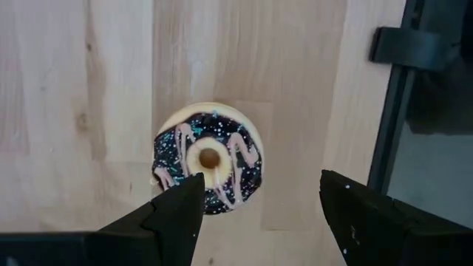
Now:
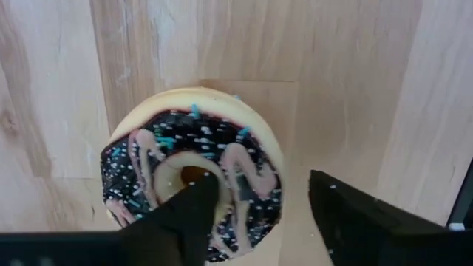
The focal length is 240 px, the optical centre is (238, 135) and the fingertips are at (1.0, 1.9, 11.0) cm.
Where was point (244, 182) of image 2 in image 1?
[240, 156]
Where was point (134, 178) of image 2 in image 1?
[176, 153]
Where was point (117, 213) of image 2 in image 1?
[161, 176]
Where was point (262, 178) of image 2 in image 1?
[250, 154]
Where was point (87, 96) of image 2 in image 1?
[140, 105]
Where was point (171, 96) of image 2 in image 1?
[201, 105]
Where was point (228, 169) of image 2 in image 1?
[231, 148]
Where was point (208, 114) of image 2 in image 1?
[222, 115]
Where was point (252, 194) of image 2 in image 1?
[244, 164]
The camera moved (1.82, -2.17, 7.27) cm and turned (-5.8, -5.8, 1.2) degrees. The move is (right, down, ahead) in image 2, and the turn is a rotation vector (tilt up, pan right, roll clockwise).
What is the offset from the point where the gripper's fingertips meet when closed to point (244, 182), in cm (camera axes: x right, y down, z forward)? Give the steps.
Match in image 1: (240, 156)
Lens distortion: small
Corrected for the turn = (240, 156) rotated by (5.8, 5.8, -1.2) degrees = (265, 131)
Parallax in y = 131 - 182 = -51 px
Pixels from centre = 131 - 135 = -4 px
Depth = (focal length * move down - pixels from centre * move ahead) / parallax = (240 * (-2.17) - (-4) * 7.27) / (-51) = (-520.8 - (-29.08)) / (-51) = -491.72 / (-51) = 9.6 cm
Right of the camera = (x - centre x) * depth / focal length = (244 - 238) * 9.6 / 240 = 0.2 cm
Down from the camera = (y - centre y) * depth / focal length = (182 - 135) * 9.6 / 240 = 1.9 cm
From the fingertips = (right, down, depth) - fingertips = (0.2, 1.9, 9.6) - (1.0, 1.9, 11.0) = (-0.8, 0.0, -1.4) cm
If I closed now, would that point be between the fingertips? yes
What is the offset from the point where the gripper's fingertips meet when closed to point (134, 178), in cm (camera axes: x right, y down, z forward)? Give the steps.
Match in image 1: (176, 153)
Lens distortion: small
Corrected for the turn = (176, 153) rotated by (5.8, 5.8, -1.2) degrees = (202, 130)
Parallax in x = 202 - 134 = 68 px
Pixels from centre = 202 - 238 = -36 px
Depth = (focal length * move right - pixels from centre * move ahead) / parallax = (240 * 1.82 - (-36) * 7.27) / 68 = (436.8 - (-261.72)) / 68 = 698.52 / 68 = 10.3 cm
Right of the camera = (x - centre x) * depth / focal length = (134 - 238) * 10.3 / 240 = -4.5 cm
Down from the camera = (y - centre y) * depth / focal length = (178 - 135) * 10.3 / 240 = 1.8 cm
From the fingertips = (right, down, depth) - fingertips = (-4.5, 1.8, 10.3) - (1.0, 1.9, 11.0) = (-5.5, -0.1, -0.7) cm
If I closed now, would that point be between the fingertips? no
